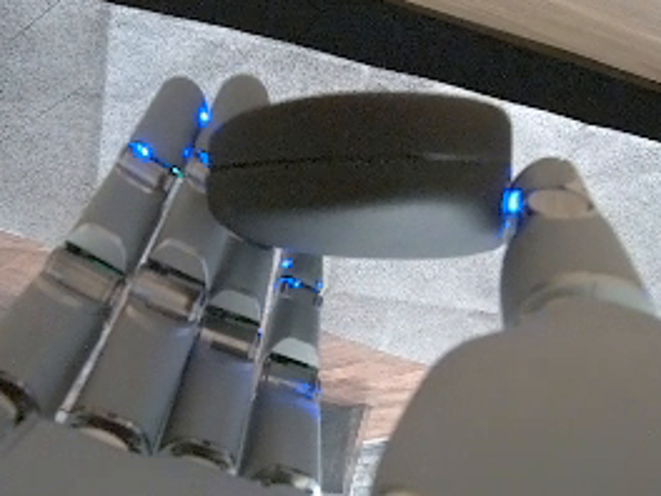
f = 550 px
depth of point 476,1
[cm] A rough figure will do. 49 centimeters
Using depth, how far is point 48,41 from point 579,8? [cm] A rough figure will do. 40 centimeters
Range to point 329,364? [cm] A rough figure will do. 58 centimeters
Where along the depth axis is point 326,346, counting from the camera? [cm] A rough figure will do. 57 centimeters
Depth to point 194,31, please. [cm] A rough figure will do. 47 centimeters
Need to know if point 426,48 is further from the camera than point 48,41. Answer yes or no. yes
